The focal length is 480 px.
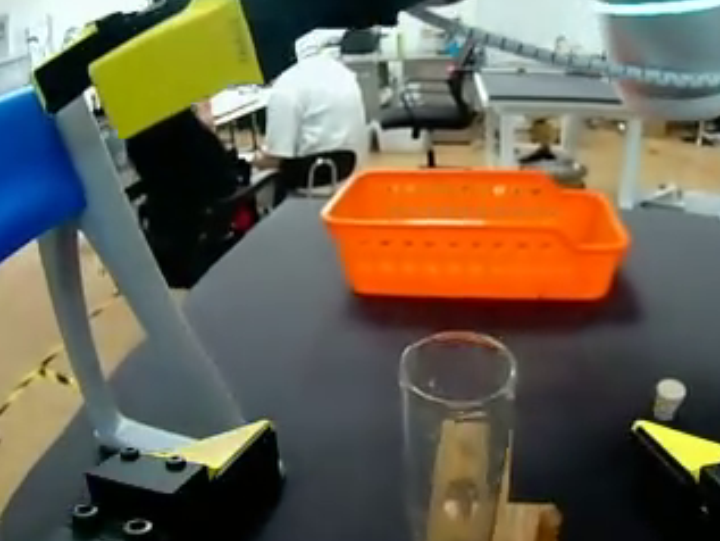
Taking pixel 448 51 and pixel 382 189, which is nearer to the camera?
pixel 382 189

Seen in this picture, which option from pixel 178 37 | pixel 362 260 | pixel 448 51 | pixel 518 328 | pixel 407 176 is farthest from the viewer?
pixel 448 51

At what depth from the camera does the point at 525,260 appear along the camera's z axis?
0.424 metres

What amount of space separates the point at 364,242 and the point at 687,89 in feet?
1.019

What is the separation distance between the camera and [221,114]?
74.75 inches

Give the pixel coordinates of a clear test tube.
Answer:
(455, 437)

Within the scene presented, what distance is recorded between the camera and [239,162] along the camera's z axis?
1231 mm

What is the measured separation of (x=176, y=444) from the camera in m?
0.324

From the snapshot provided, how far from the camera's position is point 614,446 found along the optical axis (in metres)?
0.285

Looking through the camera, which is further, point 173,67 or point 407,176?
point 407,176

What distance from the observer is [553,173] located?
214.6 cm

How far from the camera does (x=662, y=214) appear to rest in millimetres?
587

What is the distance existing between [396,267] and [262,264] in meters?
0.196

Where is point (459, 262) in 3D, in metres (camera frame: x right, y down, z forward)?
(0.093, -0.007, 0.445)

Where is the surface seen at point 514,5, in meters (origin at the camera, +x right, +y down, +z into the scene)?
(1.485, -2.727, 4.225)

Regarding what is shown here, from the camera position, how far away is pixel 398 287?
0.485 metres

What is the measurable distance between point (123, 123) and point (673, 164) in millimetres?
3935

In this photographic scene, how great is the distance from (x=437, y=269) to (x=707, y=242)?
1.226 ft
